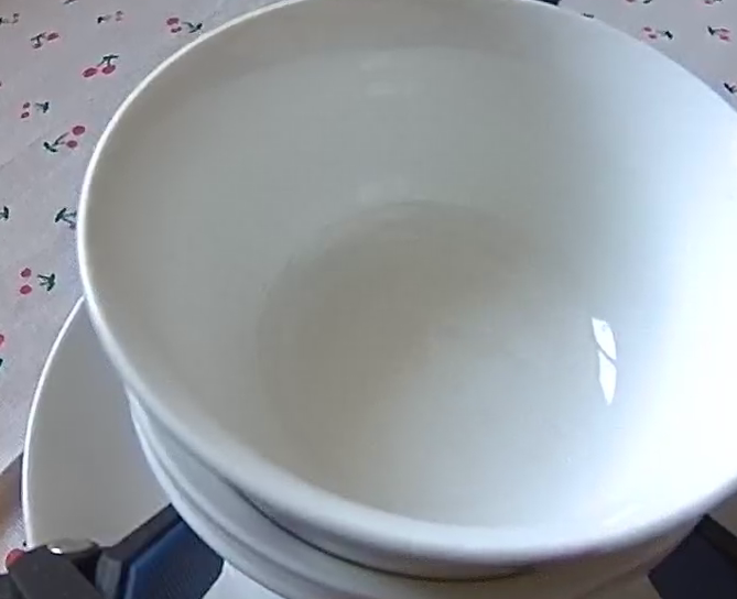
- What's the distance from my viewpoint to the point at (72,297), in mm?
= 248
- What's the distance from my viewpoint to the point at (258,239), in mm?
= 141
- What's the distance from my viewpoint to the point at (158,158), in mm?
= 124
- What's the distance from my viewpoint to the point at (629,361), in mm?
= 141
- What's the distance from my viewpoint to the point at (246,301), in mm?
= 139
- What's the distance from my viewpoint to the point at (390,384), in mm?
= 142
